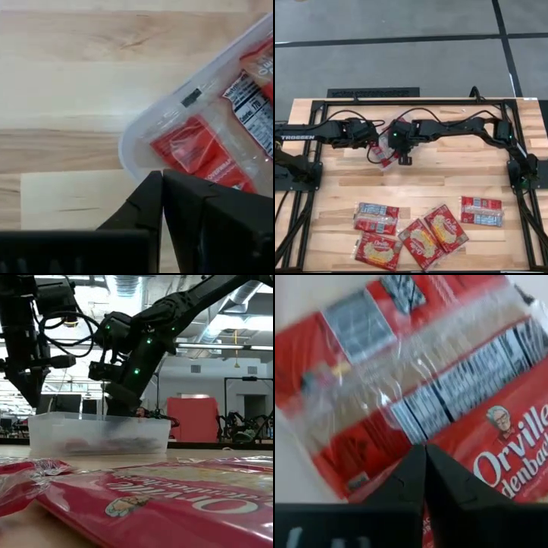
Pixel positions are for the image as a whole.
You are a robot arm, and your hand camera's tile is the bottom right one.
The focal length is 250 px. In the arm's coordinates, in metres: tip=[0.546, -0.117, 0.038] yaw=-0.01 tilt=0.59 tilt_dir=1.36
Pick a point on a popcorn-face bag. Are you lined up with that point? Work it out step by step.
Popcorn-face bag: at (534, 457)
Spot straight below the gripper: (413, 456)
Gap right in the image: about 0.057 m
Gap up in the image: about -0.001 m
Image right, in the arm's axes = (cos(yaw), sin(yaw)) = (cos(-0.01), sin(-0.01)) = (1.000, -0.010)
Image up, in the arm's axes = (-sin(yaw), cos(yaw)) = (0.010, 1.000)
Move = gap right * image right + gap up * image up = 0.057 * (1.000, -0.010) + (-0.001) * (0.010, 1.000) = (0.057, -0.002) m
Goal = tip + move = (0.546, -0.117) + (0.057, -0.002) = (0.603, -0.119) m
Length of the move = sqrt(0.057^2 + (-0.002)^2) = 0.057 m
Lined up (within 0.02 m)? 0.057 >= 0.02, so no
